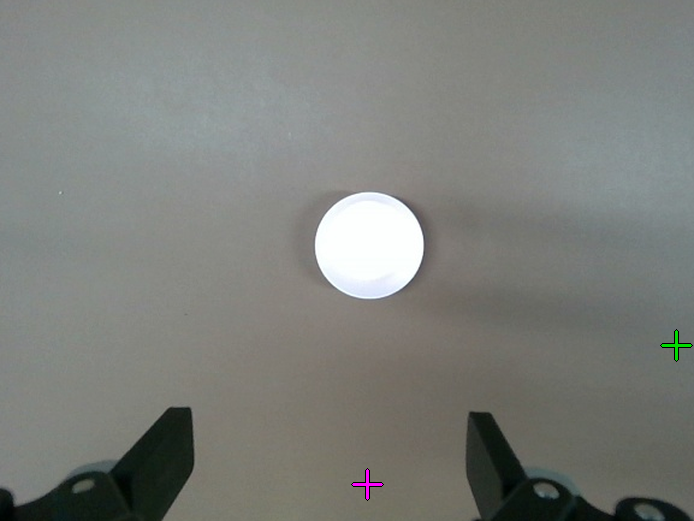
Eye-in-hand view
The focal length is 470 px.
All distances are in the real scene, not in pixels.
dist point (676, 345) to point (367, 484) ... 43.0 cm.
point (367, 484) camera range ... 61.9 cm.
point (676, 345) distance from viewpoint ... 55.8 cm.
